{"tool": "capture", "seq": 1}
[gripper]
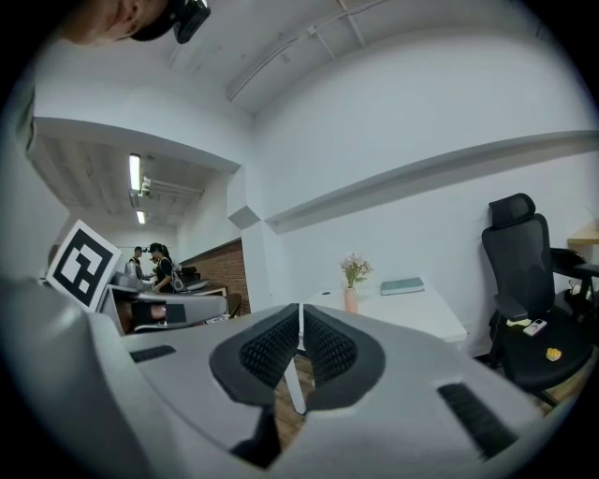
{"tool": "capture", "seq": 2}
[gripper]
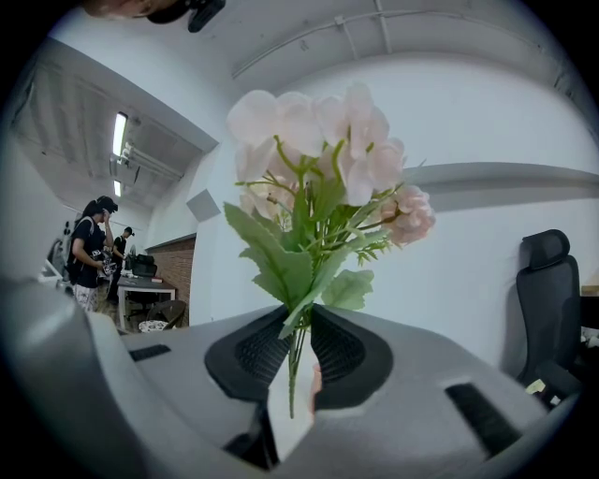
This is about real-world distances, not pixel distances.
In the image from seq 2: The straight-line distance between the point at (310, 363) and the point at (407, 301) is 46.9 cm.
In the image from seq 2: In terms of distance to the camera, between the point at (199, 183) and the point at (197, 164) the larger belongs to the point at (197, 164).
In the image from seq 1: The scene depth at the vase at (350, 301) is 60.1 cm.
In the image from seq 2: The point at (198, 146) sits 106.9 cm from the camera.
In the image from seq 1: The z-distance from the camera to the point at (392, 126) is 71.3 cm.
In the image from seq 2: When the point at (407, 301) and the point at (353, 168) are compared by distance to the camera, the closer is the point at (353, 168).
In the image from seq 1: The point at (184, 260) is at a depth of 393.3 cm.
